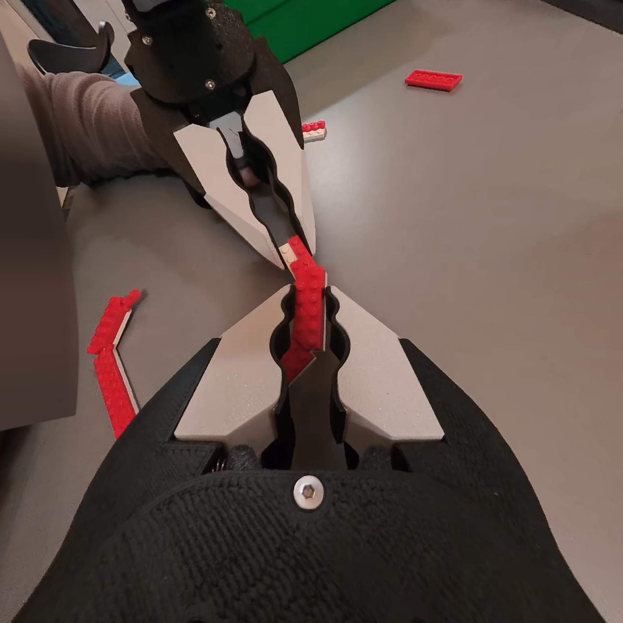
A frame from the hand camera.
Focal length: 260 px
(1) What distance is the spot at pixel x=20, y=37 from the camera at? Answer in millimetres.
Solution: 2391 mm
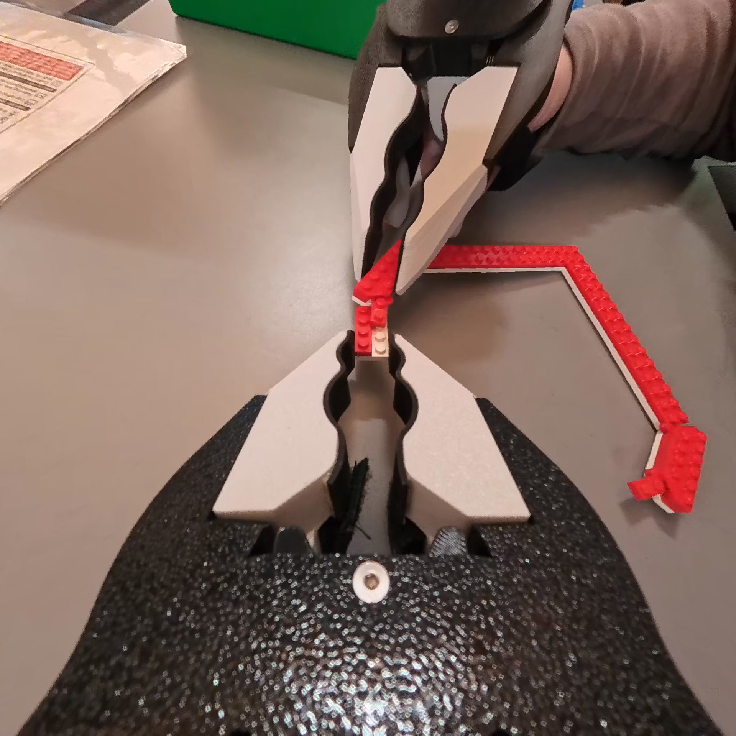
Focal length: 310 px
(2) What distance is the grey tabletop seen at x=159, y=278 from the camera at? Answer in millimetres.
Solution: 178 mm
